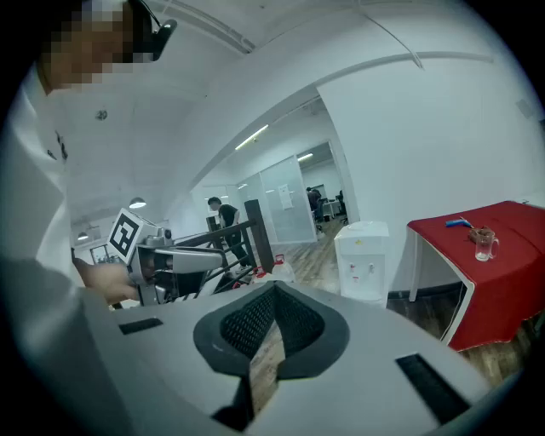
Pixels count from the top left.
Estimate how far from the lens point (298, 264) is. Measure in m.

2.264 m.

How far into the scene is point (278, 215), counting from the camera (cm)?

373.6 cm.

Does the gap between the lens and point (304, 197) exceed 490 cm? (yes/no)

No.

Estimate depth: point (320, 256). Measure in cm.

231.9 cm.

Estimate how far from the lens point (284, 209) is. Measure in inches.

142.3 in.

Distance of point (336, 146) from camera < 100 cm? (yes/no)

No.

